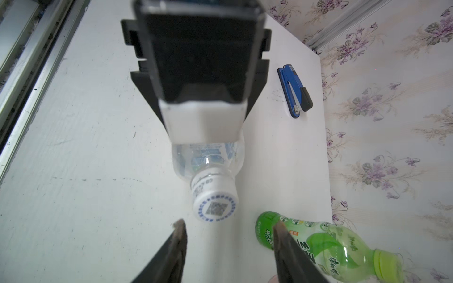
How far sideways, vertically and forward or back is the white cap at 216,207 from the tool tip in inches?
0.3 in to the left, 0.4 in up and 0.3 in forward from the fingertips.

